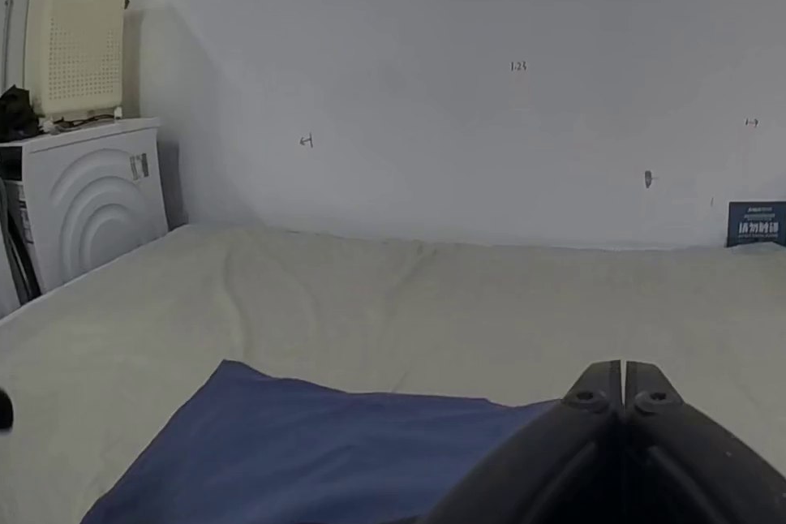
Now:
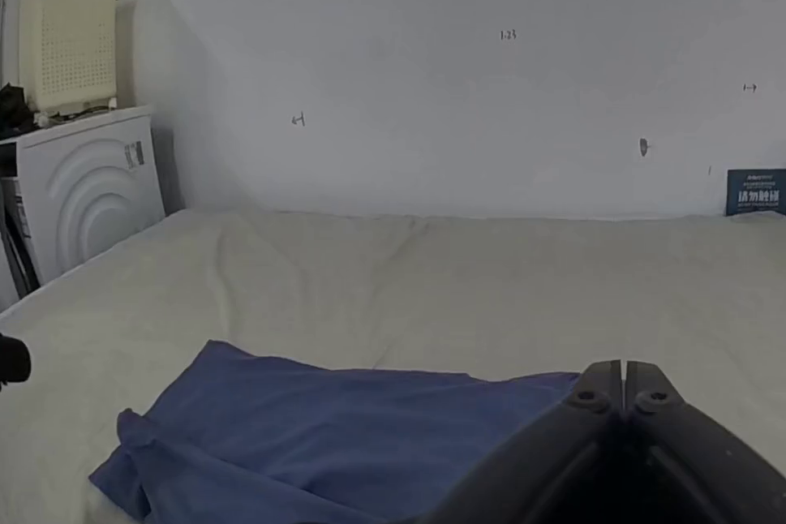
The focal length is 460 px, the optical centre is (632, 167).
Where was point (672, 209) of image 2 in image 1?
[674, 239]
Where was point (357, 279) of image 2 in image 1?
[368, 303]
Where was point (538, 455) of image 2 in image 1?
on the gripper
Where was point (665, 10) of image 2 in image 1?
[671, 45]
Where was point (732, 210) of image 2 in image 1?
[733, 241]
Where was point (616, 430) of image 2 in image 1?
on the gripper
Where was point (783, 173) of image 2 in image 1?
[783, 206]
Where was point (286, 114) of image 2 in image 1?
[294, 135]
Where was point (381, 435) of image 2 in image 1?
[404, 457]
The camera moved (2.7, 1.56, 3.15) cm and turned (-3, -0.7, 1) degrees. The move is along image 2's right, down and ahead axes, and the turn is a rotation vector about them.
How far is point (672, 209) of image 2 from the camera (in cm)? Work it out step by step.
In image 1: (674, 239)
Lens distortion: small
With the camera's turn undone = (674, 239) rotated by (3, 0.7, -1) degrees = (680, 214)
Disparity in x = 680 − 672 = 8 px, too small to triangulate
Estimated depth ≈ 119.4 cm
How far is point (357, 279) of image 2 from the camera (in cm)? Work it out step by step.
In image 1: (368, 303)
Lens distortion: too large to triangulate
Estimated depth ≈ 72.6 cm
